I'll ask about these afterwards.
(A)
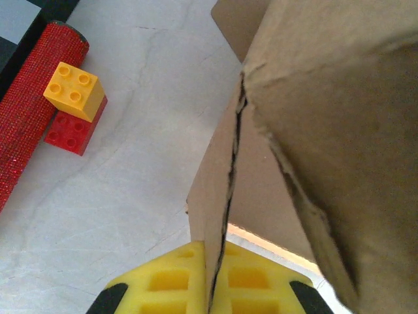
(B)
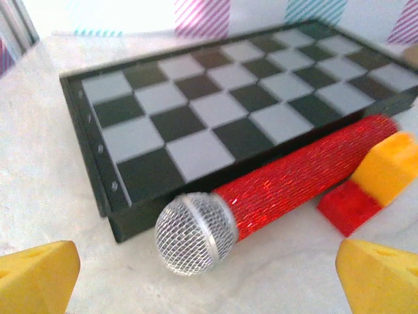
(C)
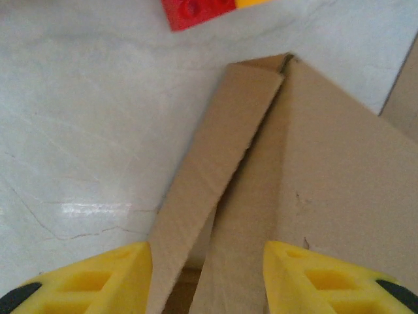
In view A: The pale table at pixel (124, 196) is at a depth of 0.258 meters.
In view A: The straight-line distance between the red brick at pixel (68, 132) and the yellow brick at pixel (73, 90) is 0.048 meters.
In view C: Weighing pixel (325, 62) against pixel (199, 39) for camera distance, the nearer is pixel (199, 39).
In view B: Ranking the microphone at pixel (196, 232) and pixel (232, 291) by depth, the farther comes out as pixel (232, 291).
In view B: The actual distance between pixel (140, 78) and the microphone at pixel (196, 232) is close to 0.179 meters.
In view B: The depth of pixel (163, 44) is 0.401 meters.
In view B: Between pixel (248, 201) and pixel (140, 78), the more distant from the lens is pixel (140, 78).
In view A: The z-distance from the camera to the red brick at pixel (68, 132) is 0.235 meters.
